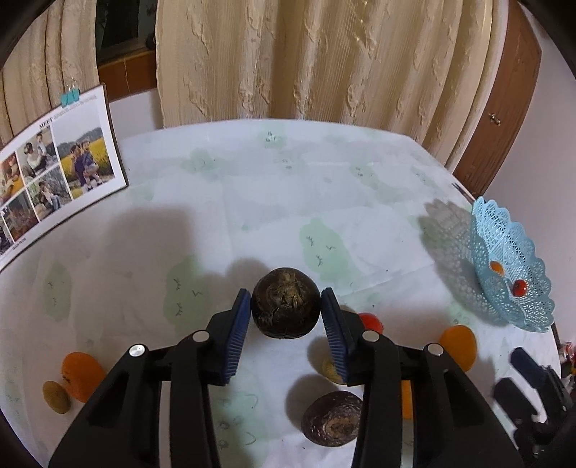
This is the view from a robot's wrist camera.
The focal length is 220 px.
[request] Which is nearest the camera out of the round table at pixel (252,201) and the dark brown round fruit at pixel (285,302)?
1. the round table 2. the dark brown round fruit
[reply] 2
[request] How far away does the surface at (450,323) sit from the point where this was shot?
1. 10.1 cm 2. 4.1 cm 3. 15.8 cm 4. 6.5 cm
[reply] 3
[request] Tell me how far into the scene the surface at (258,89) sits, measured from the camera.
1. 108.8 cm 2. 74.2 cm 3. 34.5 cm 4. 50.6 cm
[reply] 4
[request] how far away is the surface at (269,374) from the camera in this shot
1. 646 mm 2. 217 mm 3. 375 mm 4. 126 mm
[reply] 4
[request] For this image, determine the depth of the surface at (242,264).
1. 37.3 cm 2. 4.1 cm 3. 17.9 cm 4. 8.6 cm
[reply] 3
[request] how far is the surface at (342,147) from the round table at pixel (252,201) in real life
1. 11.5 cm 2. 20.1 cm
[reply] 2
